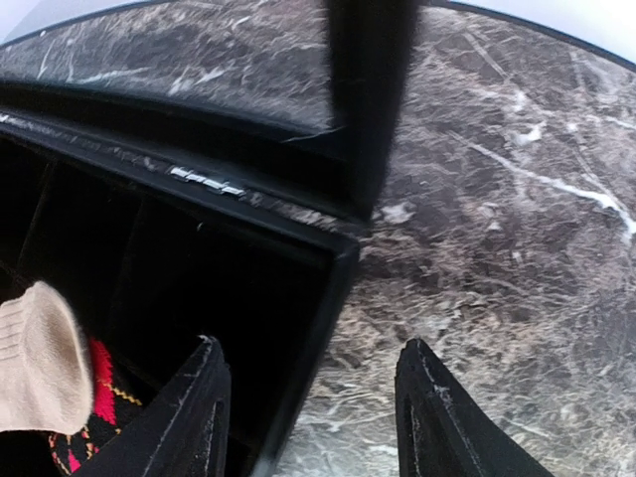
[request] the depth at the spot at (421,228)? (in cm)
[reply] About 17.7 cm
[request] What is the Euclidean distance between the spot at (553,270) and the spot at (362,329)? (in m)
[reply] About 0.118 m
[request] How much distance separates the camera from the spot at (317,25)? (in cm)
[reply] About 20.9 cm
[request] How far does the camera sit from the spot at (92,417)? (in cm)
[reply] About 12.0 cm
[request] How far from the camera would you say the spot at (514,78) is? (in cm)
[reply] About 18.5 cm
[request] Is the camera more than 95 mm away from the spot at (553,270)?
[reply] Yes
